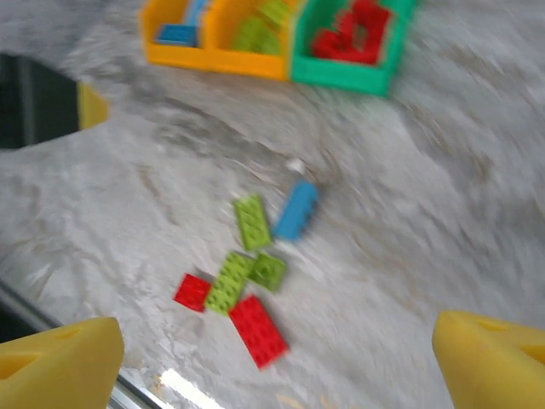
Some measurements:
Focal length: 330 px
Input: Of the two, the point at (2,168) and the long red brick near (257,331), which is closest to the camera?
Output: The long red brick near (257,331)
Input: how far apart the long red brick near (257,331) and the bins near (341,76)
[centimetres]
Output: 29.6cm
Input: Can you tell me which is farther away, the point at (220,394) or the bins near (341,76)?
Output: The bins near (341,76)
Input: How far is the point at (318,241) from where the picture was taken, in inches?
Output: 14.1in
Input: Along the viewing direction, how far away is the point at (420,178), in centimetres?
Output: 35.5cm
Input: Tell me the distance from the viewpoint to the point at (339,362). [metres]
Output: 0.307m
